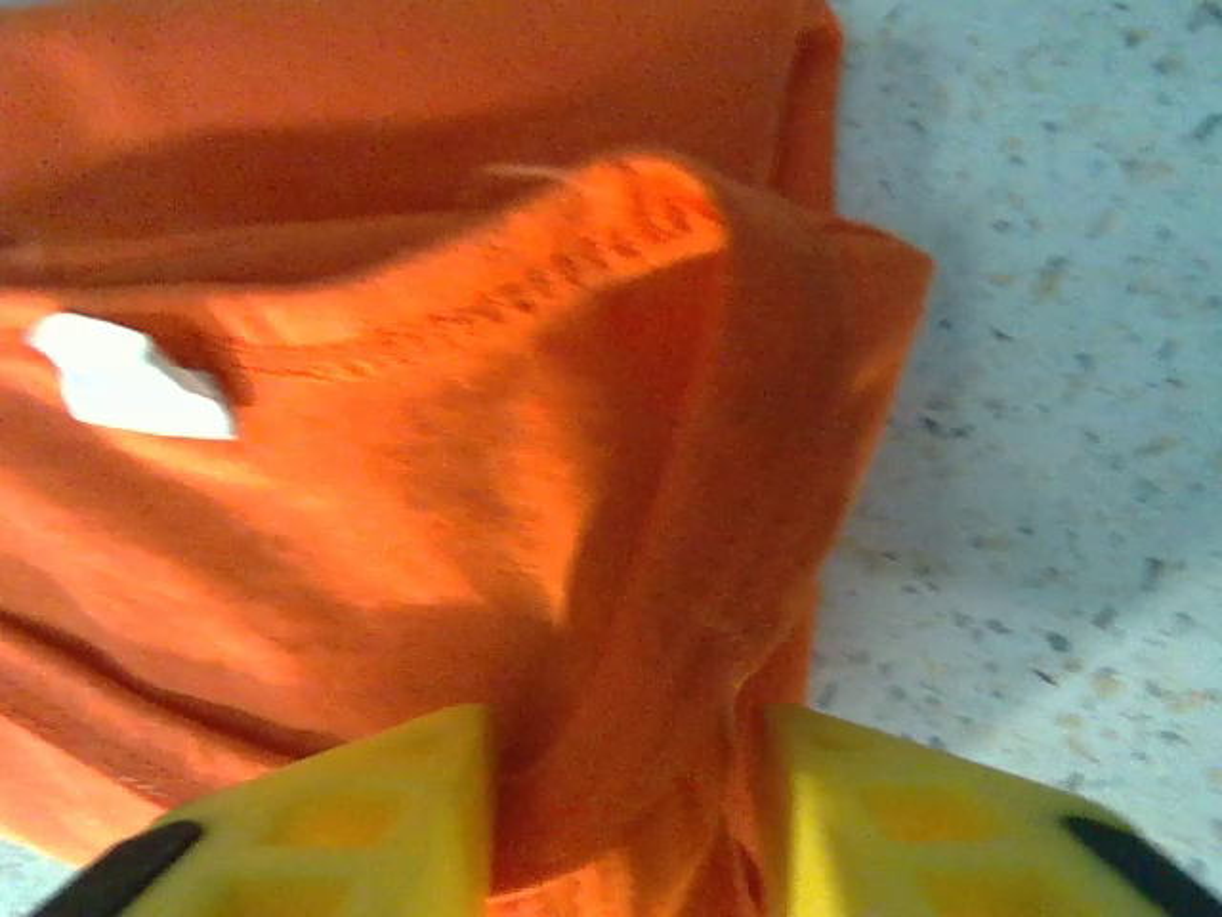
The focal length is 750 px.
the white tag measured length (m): 0.026
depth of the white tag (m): 0.099
